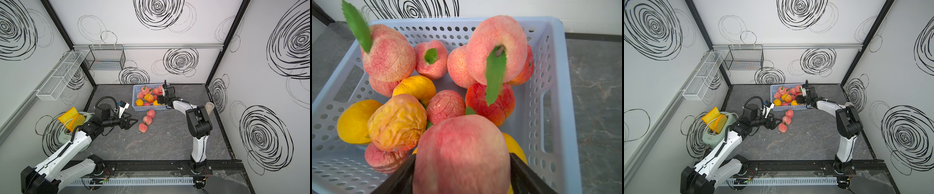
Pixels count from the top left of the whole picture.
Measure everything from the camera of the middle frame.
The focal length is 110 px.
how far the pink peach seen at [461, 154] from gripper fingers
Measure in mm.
About 34 millimetres straight-line.
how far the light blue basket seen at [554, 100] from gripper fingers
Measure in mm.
About 108 millimetres straight-line.
